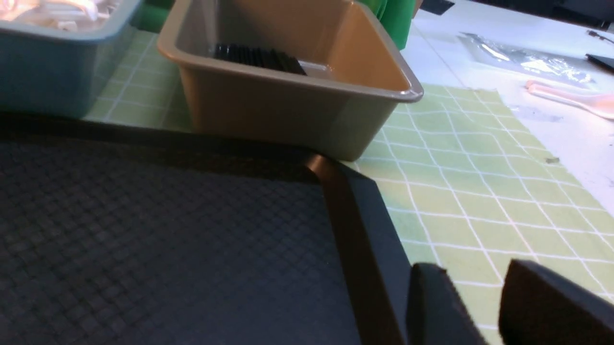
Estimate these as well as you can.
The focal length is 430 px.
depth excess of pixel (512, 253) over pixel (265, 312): 9.8 centimetres
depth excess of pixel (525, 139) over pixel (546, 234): 15.2 centimetres
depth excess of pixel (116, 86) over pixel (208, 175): 8.6 centimetres
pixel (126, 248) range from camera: 27.9 centimetres
